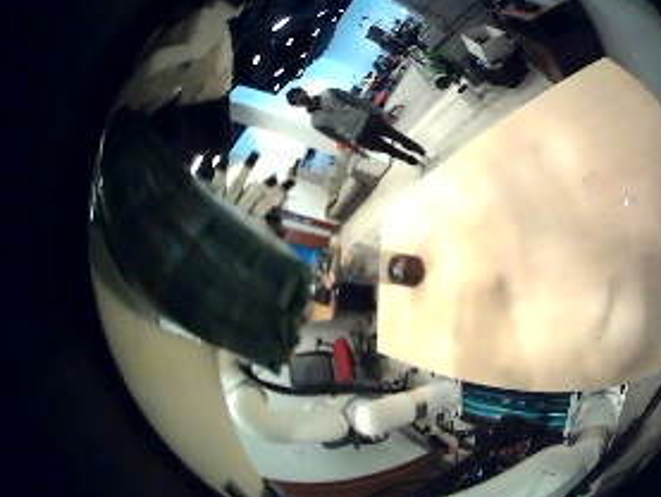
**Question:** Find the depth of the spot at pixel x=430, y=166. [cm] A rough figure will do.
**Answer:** 167 centimeters

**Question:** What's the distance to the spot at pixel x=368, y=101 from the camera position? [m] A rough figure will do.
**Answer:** 1.41 meters

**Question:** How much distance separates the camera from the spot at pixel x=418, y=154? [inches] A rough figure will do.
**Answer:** 67 inches

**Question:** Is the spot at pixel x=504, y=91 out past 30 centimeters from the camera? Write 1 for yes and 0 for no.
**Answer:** 1

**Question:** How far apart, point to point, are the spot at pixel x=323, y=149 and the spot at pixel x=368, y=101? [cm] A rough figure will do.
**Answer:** 235 centimeters

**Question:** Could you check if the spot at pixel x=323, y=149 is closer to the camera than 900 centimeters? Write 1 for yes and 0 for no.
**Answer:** 1

